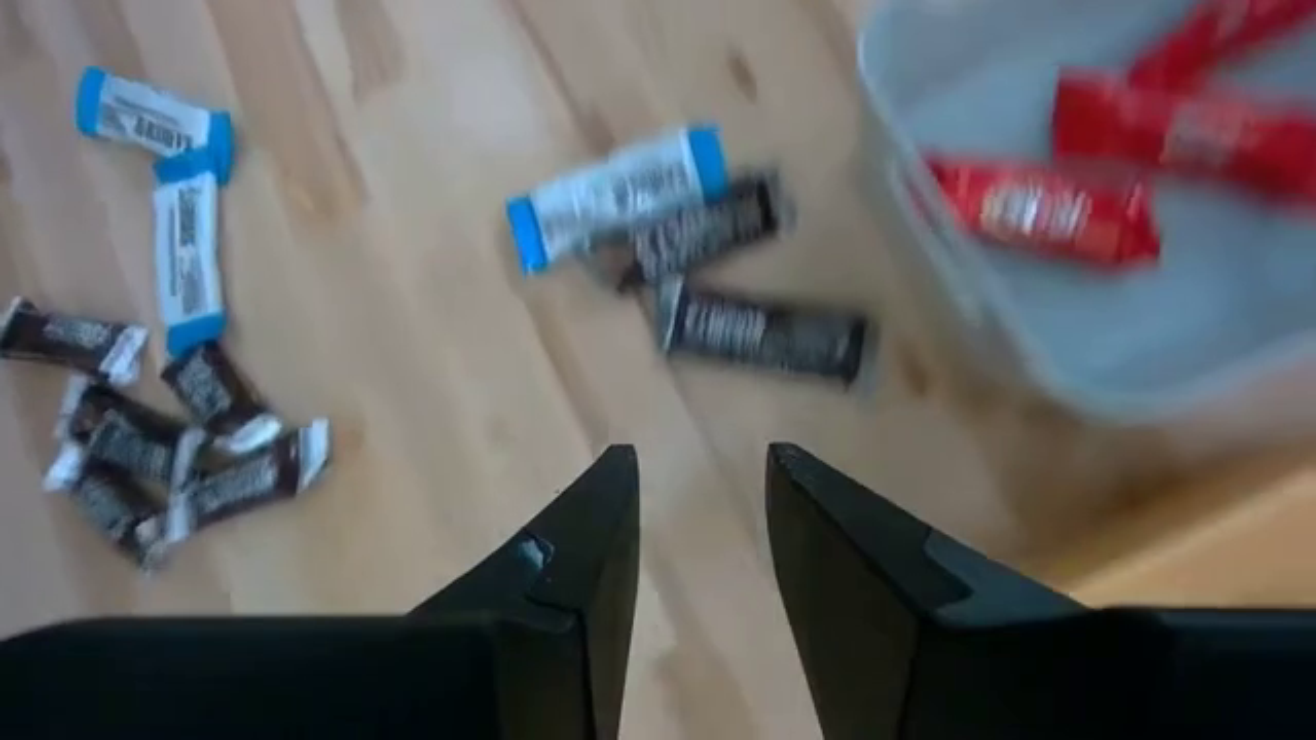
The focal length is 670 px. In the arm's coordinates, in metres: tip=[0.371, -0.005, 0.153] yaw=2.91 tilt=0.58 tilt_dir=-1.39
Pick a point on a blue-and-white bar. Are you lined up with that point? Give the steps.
Blue-and-white bar: at (615, 196)
Where the gripper would land: (783, 480)
Error right in the image: about -0.063 m
Error up in the image: about 0.114 m
Image right, in the arm's axes = (cos(yaw), sin(yaw)) = (cos(2.91), sin(2.91)) = (-0.973, 0.230)
Image up, in the arm's axes = (-sin(yaw), cos(yaw)) = (-0.230, -0.973)
Move = error right * image right + error up * image up = -0.063 * (-0.973, 0.230) + 0.114 * (-0.230, -0.973) = (0.035, -0.125) m
Goal = tip + move = (0.371, -0.005) + (0.035, -0.125) = (0.406, -0.130) m
Length of the move = sqrt(0.035^2 + (-0.125)^2) = 0.130 m
Lined up (within 0.02 m)? 0.130 >= 0.02, so no
